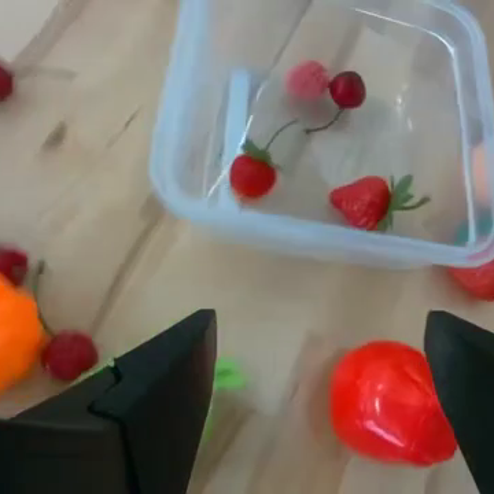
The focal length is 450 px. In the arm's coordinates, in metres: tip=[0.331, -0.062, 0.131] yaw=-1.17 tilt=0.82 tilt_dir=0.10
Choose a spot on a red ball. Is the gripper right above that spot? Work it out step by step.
Red ball: pixel (390, 404)
Going straight down, the gripper lands at: (234, 384)
Error right in the image ~ 0.061 m
Error up in the image ~ -0.009 m
Image right, in the arm's axes = (cos(yaw), sin(yaw)) = (cos(-1.17), sin(-1.17)) = (0.390, -0.921)
Image up, in the arm's axes = (-sin(yaw), cos(yaw)) = (0.921, 0.390)
Move = error right * image right + error up * image up = 0.061 * (0.390, -0.921) + (-0.009) * (0.921, 0.390) = (0.016, -0.060) m
Target = tip + move = (0.331, -0.062) + (0.016, -0.060) = (0.347, -0.122) m
Distance to move = sqrt(0.016**2 + (-0.060)**2) = 0.062 m
Lined up (within 0.02 m)? 0.062 >= 0.02, so no
